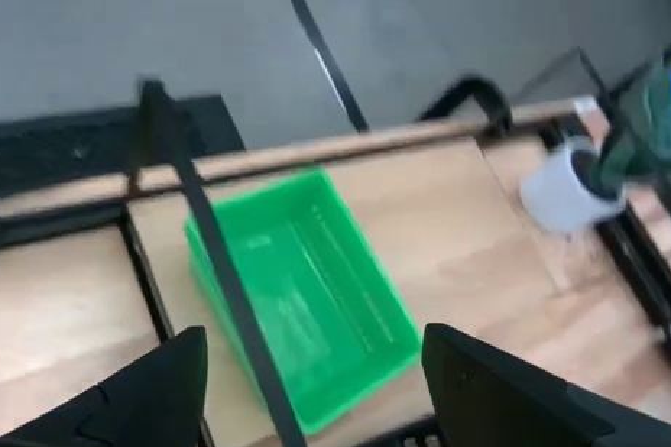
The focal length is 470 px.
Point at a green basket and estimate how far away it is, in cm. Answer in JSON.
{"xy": [343, 339], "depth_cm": 36.3}
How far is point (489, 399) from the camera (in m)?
0.079
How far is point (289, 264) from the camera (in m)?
0.370
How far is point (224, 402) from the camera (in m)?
0.332
